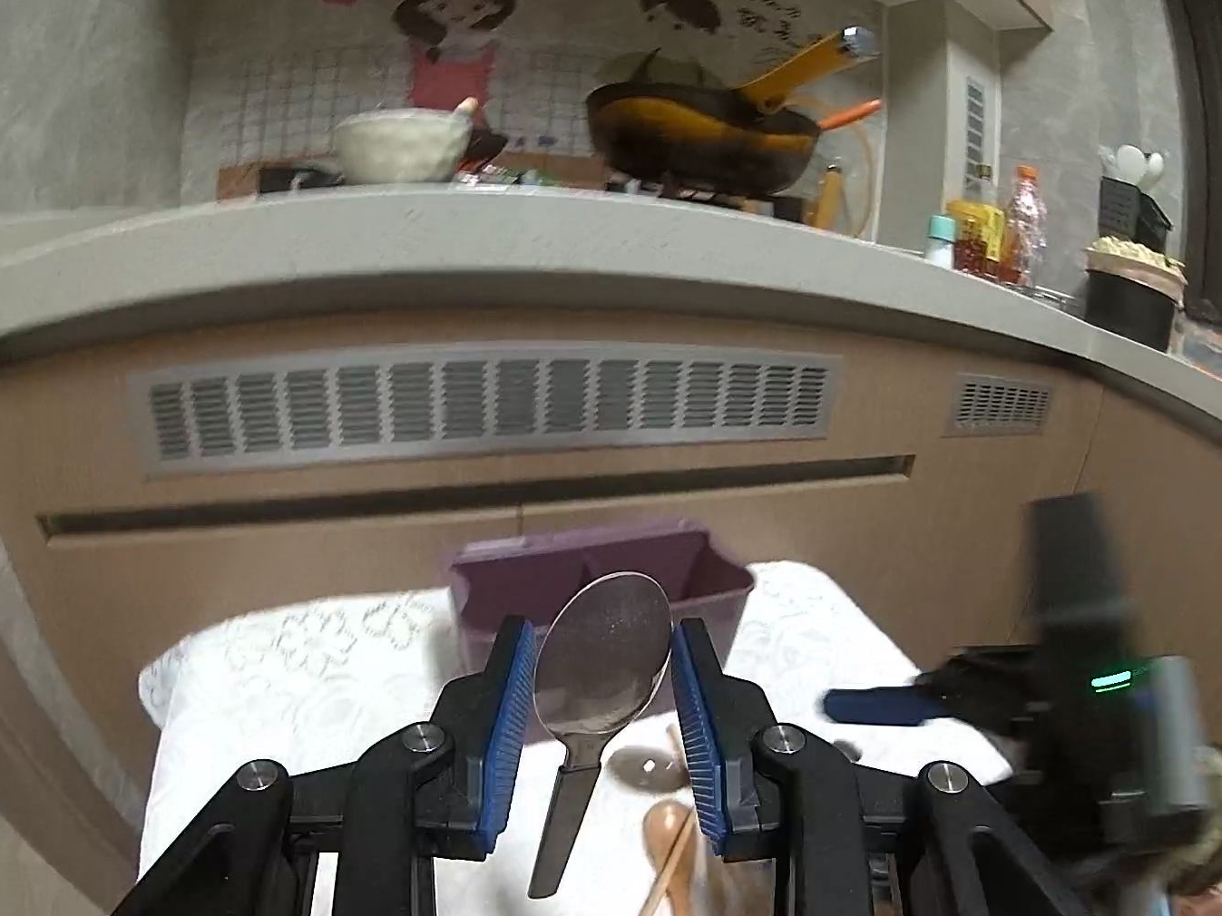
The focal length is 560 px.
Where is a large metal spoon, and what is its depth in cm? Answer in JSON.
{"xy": [605, 649], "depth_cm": 12.6}
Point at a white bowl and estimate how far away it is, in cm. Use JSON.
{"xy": [394, 142], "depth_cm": 34.4}
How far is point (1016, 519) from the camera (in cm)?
70.9
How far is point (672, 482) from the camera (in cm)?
47.9
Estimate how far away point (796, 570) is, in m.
0.535
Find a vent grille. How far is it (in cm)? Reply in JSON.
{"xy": [404, 400], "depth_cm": 36.8}
